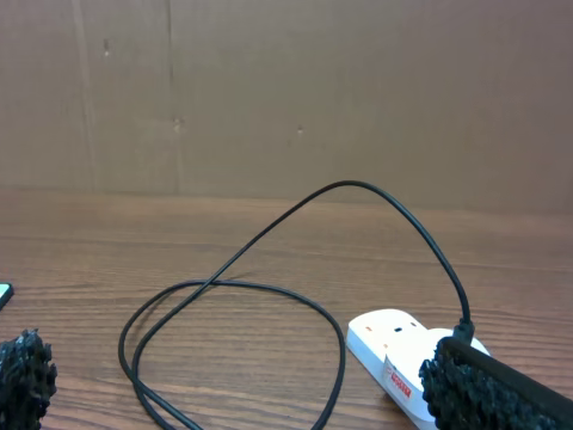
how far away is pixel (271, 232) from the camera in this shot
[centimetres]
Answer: 53.5
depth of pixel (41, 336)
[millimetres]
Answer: 331
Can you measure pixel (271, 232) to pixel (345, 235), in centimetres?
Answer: 10.0
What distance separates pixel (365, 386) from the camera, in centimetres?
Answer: 31.6
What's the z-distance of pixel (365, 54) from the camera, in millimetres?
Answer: 550
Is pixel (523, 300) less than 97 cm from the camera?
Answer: Yes.
